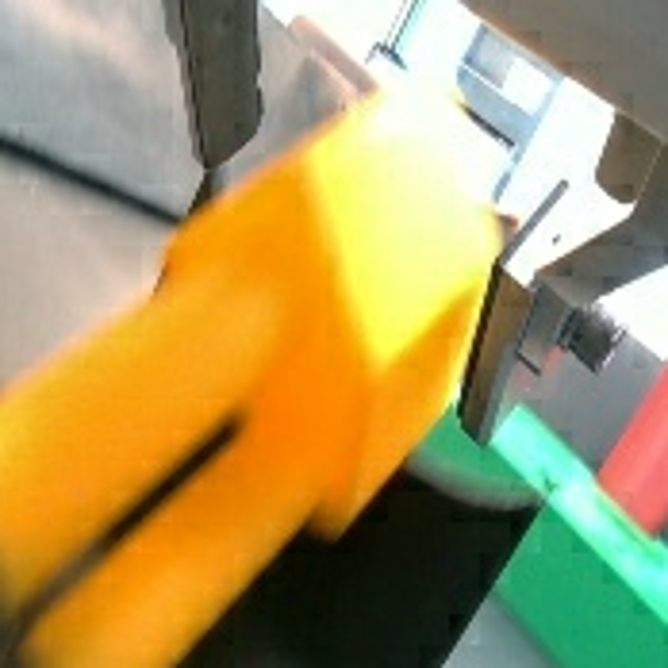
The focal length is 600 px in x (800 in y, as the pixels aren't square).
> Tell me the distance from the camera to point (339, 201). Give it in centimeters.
About 10.1 cm
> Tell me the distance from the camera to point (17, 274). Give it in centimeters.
About 22.8 cm
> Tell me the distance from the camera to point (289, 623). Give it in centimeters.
About 15.9 cm
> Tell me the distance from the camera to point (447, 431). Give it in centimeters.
About 32.9 cm
